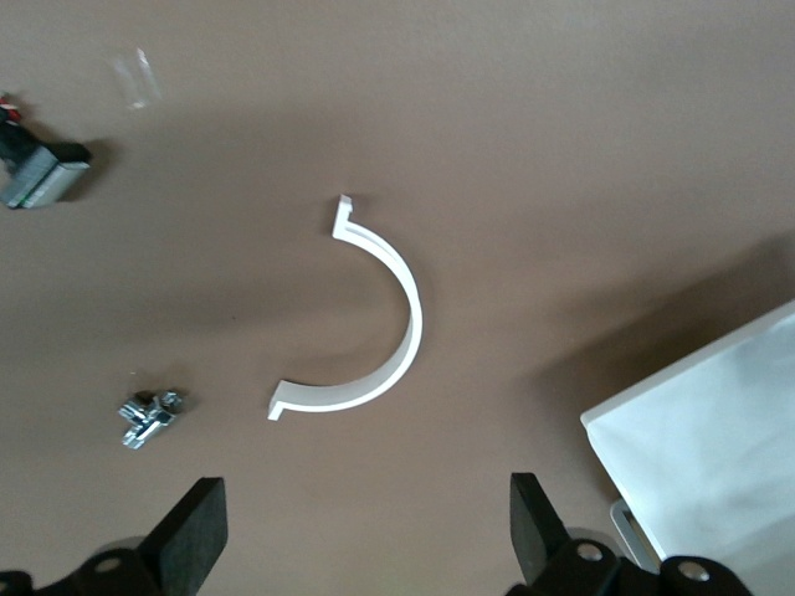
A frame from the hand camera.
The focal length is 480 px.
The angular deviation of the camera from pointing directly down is 26 deg.
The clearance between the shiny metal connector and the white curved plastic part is 7.7 cm.
